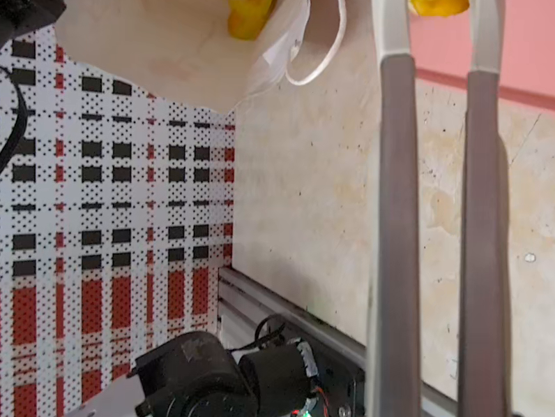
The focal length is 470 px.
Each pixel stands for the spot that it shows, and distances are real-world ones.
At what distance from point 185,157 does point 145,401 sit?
0.410 metres

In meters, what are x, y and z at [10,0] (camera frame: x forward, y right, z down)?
(0.346, -0.152, -0.120)

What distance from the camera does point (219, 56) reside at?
507 millimetres

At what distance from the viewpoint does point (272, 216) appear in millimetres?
612

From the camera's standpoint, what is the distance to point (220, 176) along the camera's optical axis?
79.6 cm

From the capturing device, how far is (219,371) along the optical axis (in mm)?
426

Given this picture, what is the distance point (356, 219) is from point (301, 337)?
14.4cm

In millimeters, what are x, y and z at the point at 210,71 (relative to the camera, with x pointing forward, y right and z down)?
(492, -57, -125)

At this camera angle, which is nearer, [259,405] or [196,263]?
[259,405]

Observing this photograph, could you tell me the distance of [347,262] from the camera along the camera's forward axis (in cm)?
44.9

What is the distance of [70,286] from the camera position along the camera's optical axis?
0.737 meters

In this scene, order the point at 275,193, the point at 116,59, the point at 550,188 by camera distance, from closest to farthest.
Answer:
the point at 550,188
the point at 116,59
the point at 275,193

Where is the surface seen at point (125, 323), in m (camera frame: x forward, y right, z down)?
(0.767, -0.194, 0.148)

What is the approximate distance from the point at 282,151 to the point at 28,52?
1.115 feet

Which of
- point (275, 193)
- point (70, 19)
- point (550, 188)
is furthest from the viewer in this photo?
point (275, 193)

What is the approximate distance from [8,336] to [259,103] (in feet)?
1.323

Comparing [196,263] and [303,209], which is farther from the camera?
[196,263]

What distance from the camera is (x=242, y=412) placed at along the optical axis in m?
0.439

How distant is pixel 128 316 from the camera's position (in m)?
0.766

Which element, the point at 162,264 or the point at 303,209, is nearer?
the point at 303,209

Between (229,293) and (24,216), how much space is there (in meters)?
0.262

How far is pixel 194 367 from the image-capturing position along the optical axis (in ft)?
1.415

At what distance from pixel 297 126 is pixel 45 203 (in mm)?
355
